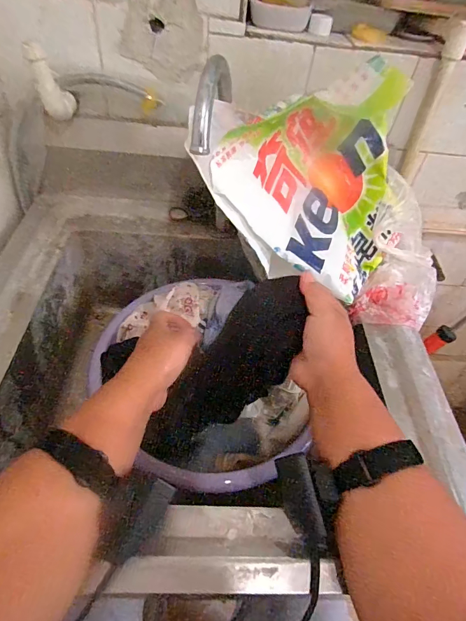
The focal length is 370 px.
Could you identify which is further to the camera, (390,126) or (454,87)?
(390,126)

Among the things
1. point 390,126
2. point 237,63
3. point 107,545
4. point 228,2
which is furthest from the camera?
point 390,126

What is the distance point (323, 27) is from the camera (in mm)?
527

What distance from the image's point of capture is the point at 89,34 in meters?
0.514

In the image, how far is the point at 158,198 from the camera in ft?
2.111

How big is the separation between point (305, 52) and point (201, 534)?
608 mm

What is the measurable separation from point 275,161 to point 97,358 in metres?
0.368

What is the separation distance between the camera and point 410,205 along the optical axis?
0.545 metres

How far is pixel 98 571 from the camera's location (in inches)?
11.66

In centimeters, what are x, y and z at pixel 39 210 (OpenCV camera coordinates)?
(-31.5, -16.4, 61.1)

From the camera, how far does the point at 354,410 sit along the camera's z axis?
33.8 cm

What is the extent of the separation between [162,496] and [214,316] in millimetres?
307

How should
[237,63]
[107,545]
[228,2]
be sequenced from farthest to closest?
1. [237,63]
2. [228,2]
3. [107,545]

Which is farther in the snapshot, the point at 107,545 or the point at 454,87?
the point at 454,87

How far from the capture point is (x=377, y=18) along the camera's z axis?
538mm

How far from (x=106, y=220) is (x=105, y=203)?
0.034 m

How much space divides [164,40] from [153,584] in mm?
639

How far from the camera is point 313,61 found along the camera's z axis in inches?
20.93

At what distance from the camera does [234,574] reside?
0.320 m

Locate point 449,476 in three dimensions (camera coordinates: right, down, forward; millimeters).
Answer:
(222, 171, 383)

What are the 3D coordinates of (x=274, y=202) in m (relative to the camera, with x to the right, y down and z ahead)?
(0.056, -0.149, 0.512)

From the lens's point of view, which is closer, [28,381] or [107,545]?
[107,545]

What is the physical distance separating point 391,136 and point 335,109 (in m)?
0.169
